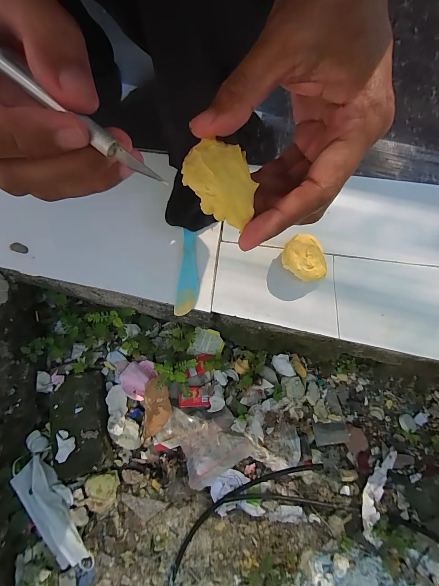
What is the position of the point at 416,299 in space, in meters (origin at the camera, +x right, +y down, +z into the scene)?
(0.275, 0.010, 0.407)

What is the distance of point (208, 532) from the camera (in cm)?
50.0

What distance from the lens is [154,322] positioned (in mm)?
532

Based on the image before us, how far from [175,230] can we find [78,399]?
0.316 m

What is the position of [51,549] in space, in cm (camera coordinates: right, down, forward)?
(-26.3, 40.2, 45.9)

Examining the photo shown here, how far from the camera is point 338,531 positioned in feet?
1.644

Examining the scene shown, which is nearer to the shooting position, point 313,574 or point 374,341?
point 374,341

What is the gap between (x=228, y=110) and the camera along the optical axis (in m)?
0.134

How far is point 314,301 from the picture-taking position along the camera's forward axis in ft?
1.311

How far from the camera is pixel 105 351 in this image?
520 mm

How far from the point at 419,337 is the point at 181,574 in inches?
20.84

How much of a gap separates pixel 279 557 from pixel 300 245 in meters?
0.512

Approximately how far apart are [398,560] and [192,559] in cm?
34.8

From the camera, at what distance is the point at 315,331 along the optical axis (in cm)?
39.4

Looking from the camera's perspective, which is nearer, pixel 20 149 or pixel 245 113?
pixel 20 149

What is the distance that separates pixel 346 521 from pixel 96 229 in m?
0.639

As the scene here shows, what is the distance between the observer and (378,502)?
0.508 m

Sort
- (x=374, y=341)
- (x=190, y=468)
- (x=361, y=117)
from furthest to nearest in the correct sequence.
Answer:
(x=190, y=468), (x=374, y=341), (x=361, y=117)

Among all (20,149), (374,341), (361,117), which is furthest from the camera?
(374,341)

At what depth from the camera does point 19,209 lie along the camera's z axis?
42.7 cm

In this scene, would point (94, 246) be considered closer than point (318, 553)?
Yes

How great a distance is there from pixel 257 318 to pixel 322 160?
0.282 meters

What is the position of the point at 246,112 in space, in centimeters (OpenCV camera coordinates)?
(1.3, -8.5, 13.8)
